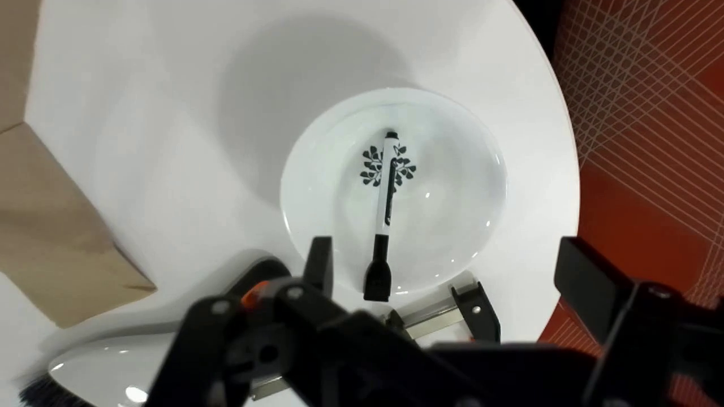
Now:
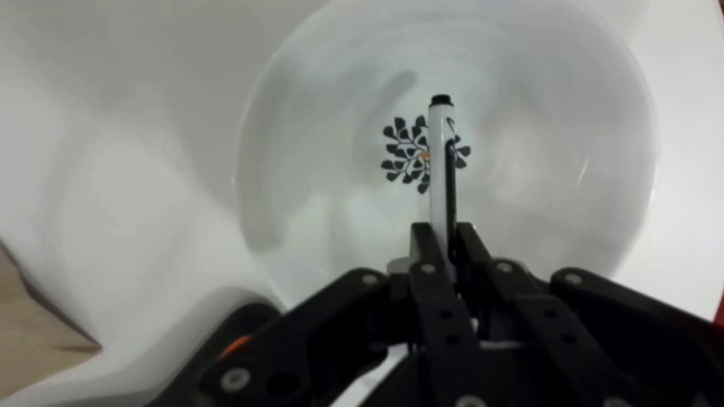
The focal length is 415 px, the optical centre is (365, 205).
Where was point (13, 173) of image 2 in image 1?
[115, 166]
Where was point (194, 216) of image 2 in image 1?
[234, 200]
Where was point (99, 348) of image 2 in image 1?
[155, 288]
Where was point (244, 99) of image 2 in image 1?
[276, 129]
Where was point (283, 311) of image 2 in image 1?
[288, 266]
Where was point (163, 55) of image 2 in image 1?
[227, 99]
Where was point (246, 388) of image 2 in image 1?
on the gripper
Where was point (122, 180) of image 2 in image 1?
[189, 175]
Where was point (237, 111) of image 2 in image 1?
[271, 136]
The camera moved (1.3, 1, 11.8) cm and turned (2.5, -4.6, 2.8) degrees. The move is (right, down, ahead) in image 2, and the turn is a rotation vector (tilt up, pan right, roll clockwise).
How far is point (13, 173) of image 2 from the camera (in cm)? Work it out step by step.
In image 1: (115, 166)
Lens distortion: small
Corrected for the turn = (115, 166) rotated by (-2.5, 4.6, -2.8) degrees = (158, 196)
Disparity in x = 158 - 13 = 145 px
Pixels from centre = 158 - 365 = -207 px
Depth = (focal length × move right - pixels from centre × move ahead) / disparity = (415 × 1.3 - (-207) × 11.8) / 145 = (539.5 - (-2442.6)) / 145 = 2982.1 / 145 = 20.6 cm
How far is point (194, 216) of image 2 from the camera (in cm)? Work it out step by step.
In image 1: (234, 200)
Lens distortion: small
Corrected for the turn = (234, 200) rotated by (-2.5, 4.6, -2.8) degrees = (270, 223)
Disparity in x = 270 - 194 = 76 px
Pixels from centre = 270 - 365 = -95 px
Depth = (focal length × move right - pixels from centre × move ahead) / disparity = (415 × 1.3 - (-95) × 11.8) / 76 = (539.5 - (-1121)) / 76 = 1660.5 / 76 = 21.8 cm
